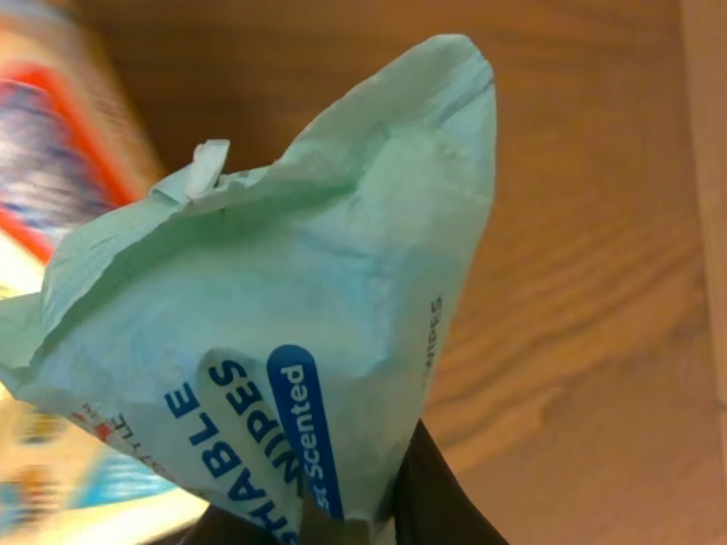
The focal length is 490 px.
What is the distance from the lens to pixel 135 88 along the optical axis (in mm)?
167

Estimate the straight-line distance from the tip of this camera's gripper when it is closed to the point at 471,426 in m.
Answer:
0.183

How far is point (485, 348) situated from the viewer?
261mm

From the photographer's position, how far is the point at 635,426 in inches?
13.11

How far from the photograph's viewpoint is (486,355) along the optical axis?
0.860 feet

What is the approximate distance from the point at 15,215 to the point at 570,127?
27.0 cm

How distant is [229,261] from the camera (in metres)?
0.070

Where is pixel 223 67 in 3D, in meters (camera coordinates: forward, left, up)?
(0.183, 0.054, 0.079)

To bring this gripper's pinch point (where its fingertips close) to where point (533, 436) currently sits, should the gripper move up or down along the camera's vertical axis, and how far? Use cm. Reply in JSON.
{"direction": "down", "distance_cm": 5.8}

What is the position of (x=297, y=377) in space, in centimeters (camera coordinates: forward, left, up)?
(6.1, 0.8, -1.3)

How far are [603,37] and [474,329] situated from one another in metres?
0.186

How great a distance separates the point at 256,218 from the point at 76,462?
0.112m

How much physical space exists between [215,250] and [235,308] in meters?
0.011

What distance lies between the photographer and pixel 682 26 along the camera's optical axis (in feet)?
1.081

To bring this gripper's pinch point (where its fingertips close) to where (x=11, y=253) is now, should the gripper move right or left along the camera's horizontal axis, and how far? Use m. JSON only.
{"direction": "left", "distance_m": 0.084}

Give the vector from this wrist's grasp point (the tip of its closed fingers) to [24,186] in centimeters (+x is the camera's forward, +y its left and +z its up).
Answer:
(2.6, 8.0, 5.7)

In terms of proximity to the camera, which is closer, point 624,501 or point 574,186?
point 574,186

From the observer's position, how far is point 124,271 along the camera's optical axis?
0.223ft

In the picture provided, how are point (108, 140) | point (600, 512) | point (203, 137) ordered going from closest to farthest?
point (108, 140), point (203, 137), point (600, 512)

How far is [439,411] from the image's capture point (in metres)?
0.249

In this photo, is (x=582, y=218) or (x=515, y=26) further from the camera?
(x=582, y=218)

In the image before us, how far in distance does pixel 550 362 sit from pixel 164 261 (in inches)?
10.28

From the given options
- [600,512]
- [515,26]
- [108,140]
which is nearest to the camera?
[108,140]

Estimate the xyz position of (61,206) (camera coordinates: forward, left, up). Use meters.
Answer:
(0.125, 0.081, 0.018)

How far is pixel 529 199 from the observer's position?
270mm

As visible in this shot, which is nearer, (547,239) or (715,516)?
(547,239)

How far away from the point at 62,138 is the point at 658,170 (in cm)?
33.6
